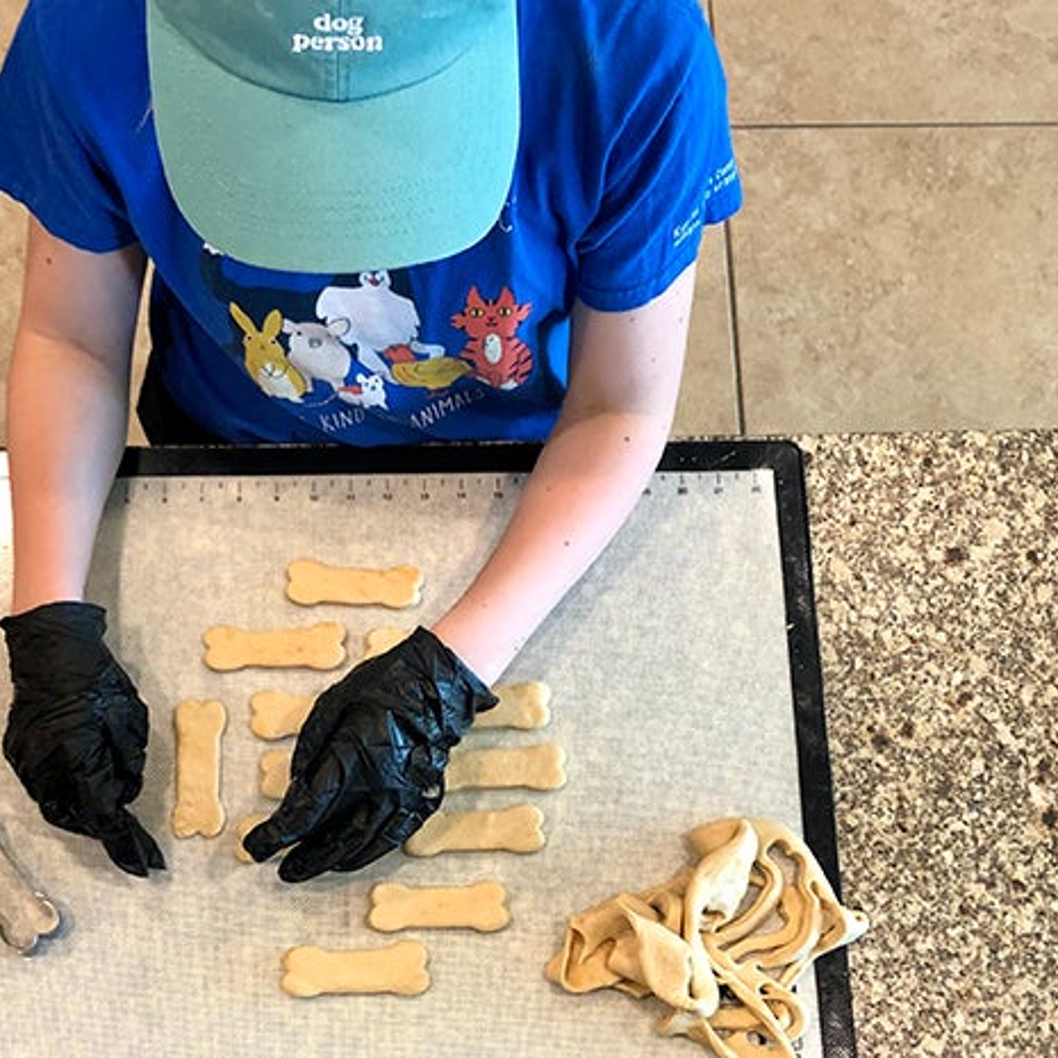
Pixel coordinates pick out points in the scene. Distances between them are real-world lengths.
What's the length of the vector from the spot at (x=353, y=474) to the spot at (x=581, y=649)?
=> It's about 0.20 m.
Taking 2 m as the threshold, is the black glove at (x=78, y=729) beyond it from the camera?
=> No
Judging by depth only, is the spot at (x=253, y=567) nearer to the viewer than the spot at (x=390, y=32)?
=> No
